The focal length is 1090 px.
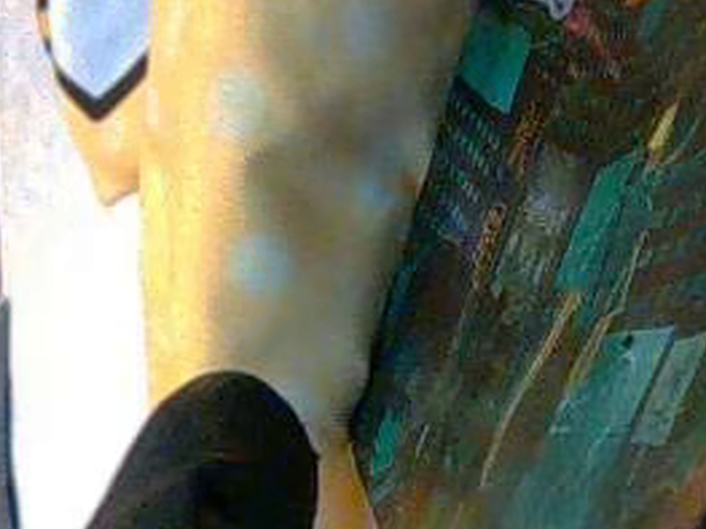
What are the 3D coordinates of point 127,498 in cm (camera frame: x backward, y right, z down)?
(-7.9, -1.6, 1.7)

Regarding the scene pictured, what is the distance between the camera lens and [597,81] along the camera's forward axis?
122mm

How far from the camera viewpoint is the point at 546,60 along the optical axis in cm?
13.8

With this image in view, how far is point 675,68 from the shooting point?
0.101 meters

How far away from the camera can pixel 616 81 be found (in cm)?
11.7

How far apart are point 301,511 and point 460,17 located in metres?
0.098

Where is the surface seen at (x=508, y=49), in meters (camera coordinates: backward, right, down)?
(-0.149, 0.021, -0.029)

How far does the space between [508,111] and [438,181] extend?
0.076 feet

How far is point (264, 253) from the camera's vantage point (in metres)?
0.165

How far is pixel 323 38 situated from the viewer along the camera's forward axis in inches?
6.15

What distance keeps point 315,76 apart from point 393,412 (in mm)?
51

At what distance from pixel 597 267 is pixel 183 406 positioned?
0.043 meters

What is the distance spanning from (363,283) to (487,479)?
0.182ft

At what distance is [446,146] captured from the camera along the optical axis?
165 millimetres

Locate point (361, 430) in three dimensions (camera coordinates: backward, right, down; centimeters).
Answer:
(-17.7, 0.1, 2.7)

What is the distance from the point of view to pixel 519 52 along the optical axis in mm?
146

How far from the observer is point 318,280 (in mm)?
169
